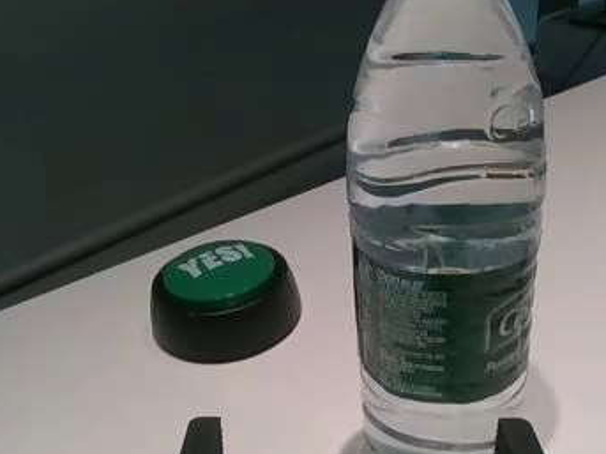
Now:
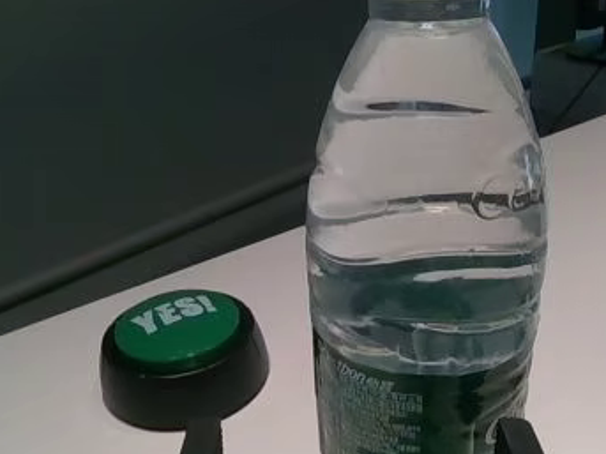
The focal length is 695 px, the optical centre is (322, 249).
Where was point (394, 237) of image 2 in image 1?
[421, 162]
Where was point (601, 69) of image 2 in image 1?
[603, 33]
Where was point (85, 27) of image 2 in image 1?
[108, 6]
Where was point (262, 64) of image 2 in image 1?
[274, 37]
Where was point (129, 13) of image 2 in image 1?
out of view
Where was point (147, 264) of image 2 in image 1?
[171, 232]
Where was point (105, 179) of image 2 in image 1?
[129, 151]
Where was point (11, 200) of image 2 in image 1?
[44, 173]
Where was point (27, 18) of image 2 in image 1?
out of view
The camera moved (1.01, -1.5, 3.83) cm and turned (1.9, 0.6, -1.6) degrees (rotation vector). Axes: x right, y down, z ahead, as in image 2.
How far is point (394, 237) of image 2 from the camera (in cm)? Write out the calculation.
Same point in image 1: (421, 162)
Lens distortion: small
Without the rotation = (421, 162) rotated by (-1.9, -0.6, 1.6) degrees = (415, 188)
Shift in y = 188 - 237 = -49 px
Pixels from centre = 188 - 249 = -61 px
Depth = (focal length * move down - pixels from centre * move ahead) / shift = (695 * (-1.5) - (-61) * 3.83) / (-49) = (-1042.5 - (-233.63)) / (-49) = -808.87 / (-49) = 16.5 cm
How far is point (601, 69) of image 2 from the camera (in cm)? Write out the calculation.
Same point in image 1: (603, 33)
Lens distortion: small
Without the rotation = (603, 33) rotated by (-1.9, -0.6, 1.6) degrees = (597, 67)
Shift in x = 597 - 601 = -4 px, too small to triangulate
Depth by eye ~ 103.4 cm
